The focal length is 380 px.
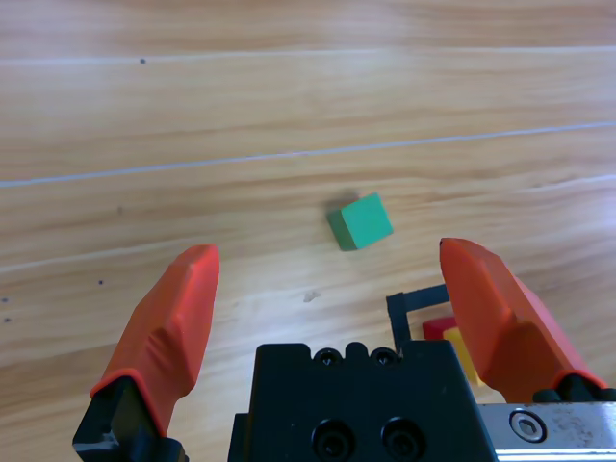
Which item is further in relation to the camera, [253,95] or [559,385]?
[253,95]

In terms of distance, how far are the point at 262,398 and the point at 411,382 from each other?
28 millimetres

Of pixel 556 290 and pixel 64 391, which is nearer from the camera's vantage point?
pixel 64 391

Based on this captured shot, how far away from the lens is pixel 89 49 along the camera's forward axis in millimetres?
321

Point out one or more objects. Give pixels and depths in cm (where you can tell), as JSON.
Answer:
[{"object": "yellow cube", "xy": [461, 351]}, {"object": "wooden table", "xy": [193, 96], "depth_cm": 34.2}, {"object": "black tape square", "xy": [413, 301], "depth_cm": 39.1}, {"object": "red cube", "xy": [438, 328], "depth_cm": 37.5}]

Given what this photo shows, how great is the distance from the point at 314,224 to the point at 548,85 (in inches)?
13.49

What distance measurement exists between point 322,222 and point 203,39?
0.203 meters

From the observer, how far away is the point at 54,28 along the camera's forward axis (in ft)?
1.032

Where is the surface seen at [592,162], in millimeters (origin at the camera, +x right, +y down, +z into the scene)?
(355, -89, 466)

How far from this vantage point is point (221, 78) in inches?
13.77

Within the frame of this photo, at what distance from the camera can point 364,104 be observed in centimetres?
38.7

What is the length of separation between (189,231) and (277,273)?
0.089 meters

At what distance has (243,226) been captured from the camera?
0.349 m

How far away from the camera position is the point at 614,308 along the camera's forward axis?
1.523 ft

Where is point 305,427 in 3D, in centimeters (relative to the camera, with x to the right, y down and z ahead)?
(0.0, 3.3, 6.5)

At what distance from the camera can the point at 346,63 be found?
384 millimetres

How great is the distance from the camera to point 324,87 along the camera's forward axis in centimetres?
37.6

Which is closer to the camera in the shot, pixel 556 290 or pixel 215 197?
pixel 215 197
